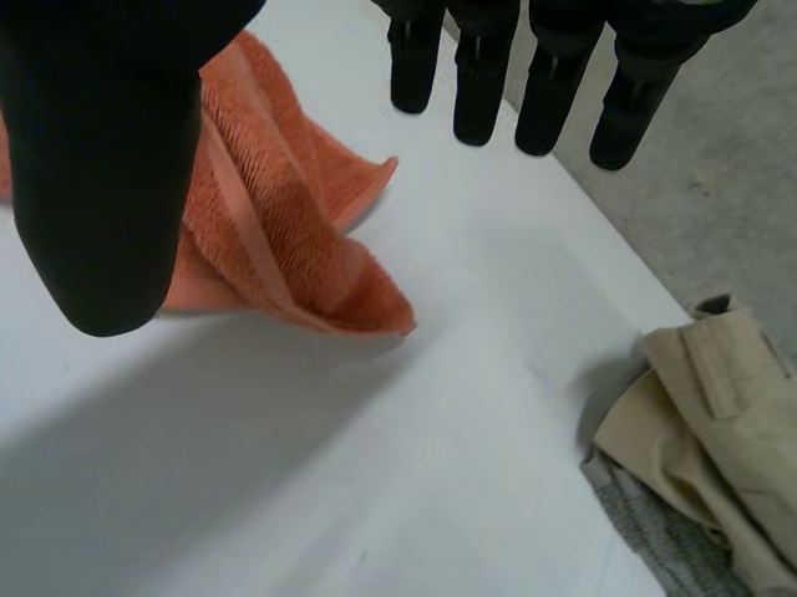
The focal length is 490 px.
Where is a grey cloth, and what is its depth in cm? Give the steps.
Location: (648, 524)
Endpoints: (633, 553), (683, 515)
Apparent size = sqrt((683 - 633)^2 + (553 - 515)^2) = 63 px
Real size: about 4.4 cm
Depth = focal length * real size / apparent size = 490 * 4.4 / 63 = 34.2 cm
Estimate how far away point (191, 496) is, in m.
0.198
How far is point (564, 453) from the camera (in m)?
0.350
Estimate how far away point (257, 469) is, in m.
0.219
